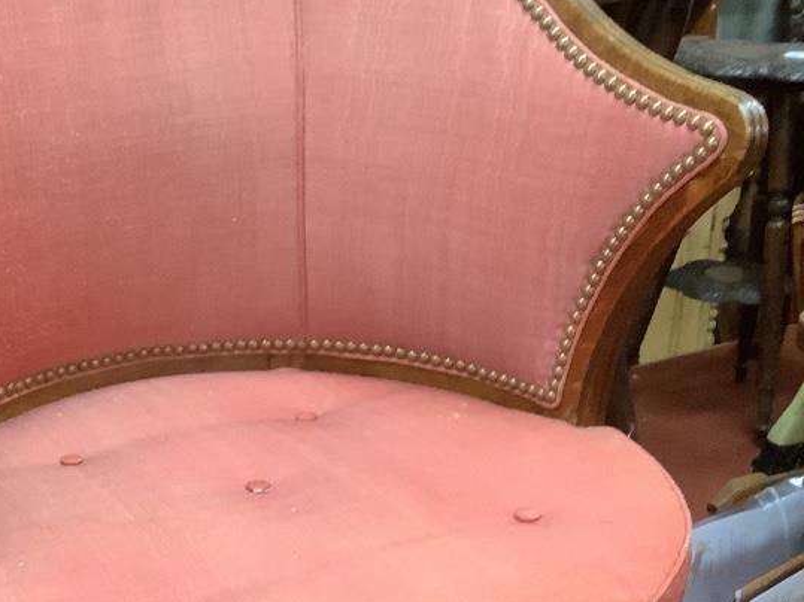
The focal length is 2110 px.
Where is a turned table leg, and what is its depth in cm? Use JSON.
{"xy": [776, 251], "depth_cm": 221.0}
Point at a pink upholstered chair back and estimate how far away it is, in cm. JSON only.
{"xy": [197, 90], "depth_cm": 139.5}
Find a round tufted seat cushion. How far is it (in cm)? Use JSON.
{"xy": [276, 601], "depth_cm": 115.4}
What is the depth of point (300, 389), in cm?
143.6
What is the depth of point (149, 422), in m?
1.378
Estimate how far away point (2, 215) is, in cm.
133.8
